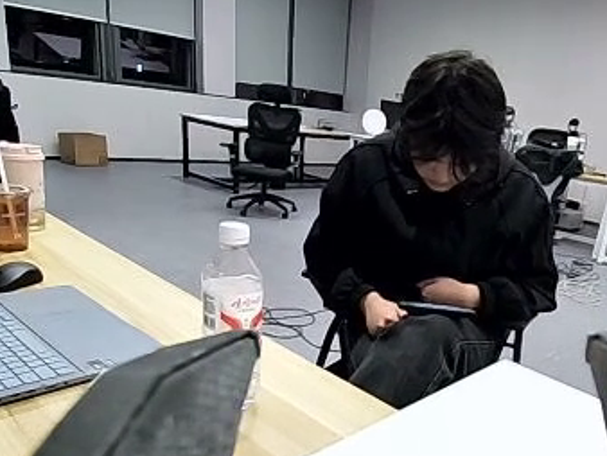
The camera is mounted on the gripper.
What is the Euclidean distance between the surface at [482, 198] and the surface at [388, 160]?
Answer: 209mm
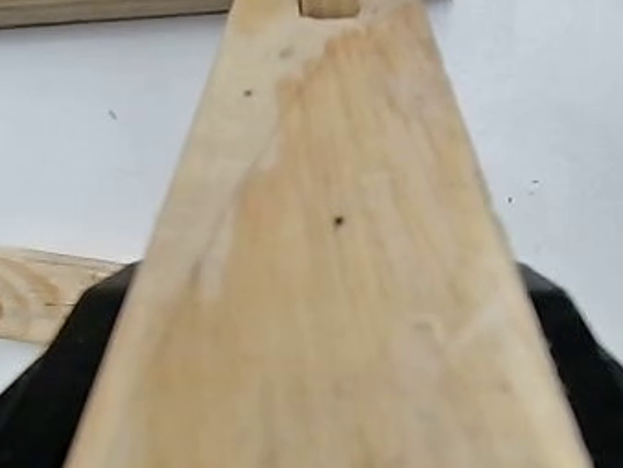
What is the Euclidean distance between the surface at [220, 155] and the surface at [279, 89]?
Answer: 13mm
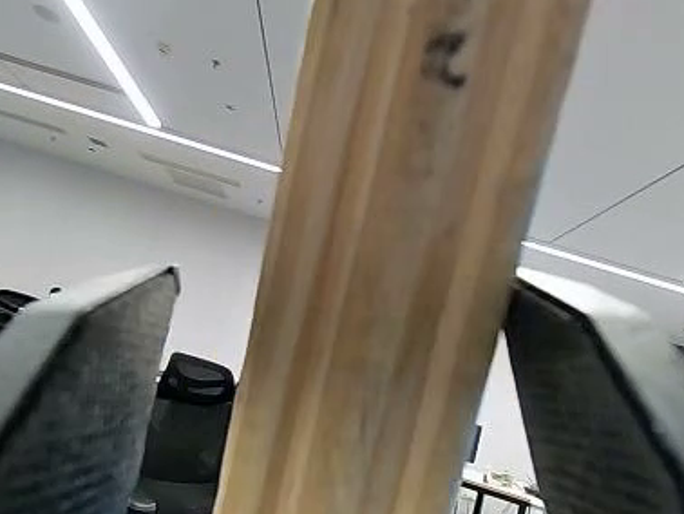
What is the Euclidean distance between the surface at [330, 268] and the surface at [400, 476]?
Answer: 35mm
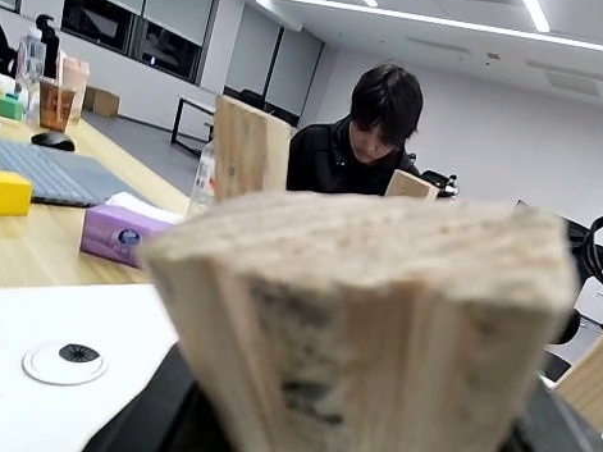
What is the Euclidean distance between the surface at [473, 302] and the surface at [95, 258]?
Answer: 554mm
